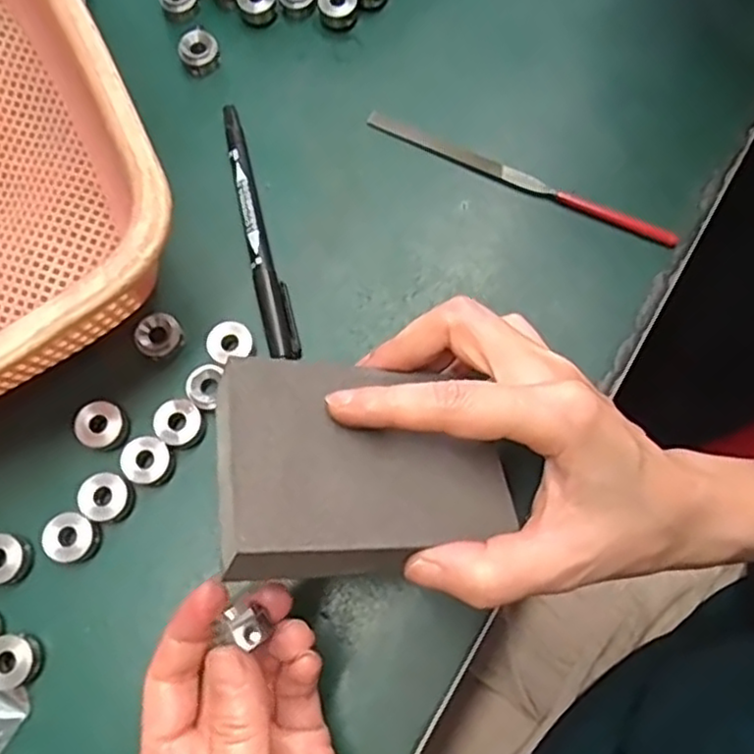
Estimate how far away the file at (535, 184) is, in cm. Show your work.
Opposite edges: (368, 118), (676, 243)
Real size ≈ 15.9 cm
Size in the image = √((676 - 368)² + (243 - 118)²) = 332 px
Focal length ≈ 700 px
Depth = focal length · real size / size in the image = 700 · 15.9 / 332 = 33.5 cm
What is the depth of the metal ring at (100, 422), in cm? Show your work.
Opposite edges: (72, 425), (128, 425)
Real size ≈ 2.3 cm
Size in the image = 128 - 72 = 56 px
Depth = focal length · real size / size in the image = 700 · 2.3 / 56 = 28.7 cm
